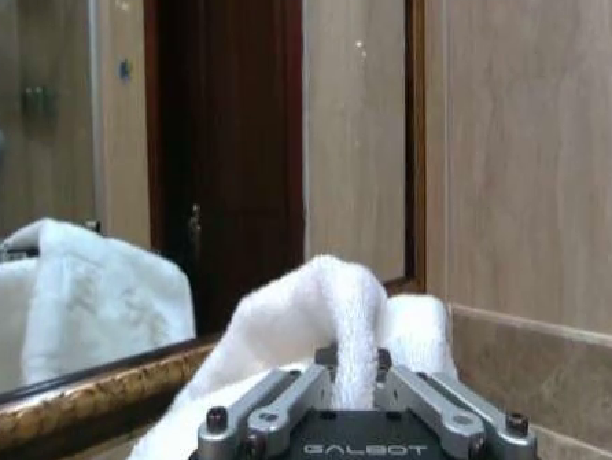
Would you say the surface at (507,190) lies more than 500 millimetres from where the camera is?
=> Yes
Distance of the surface at (220,172) from camera < 580 millimetres?
=> No
Is the separation between the surface at (594,54) and the camera under 400 millimetres?
=> No
Work out how far the surface at (24,121) is from the camera's viewpoint. No need to be exact. Write numbers in words.
=> Two thousand one hundred seventy-nine millimetres
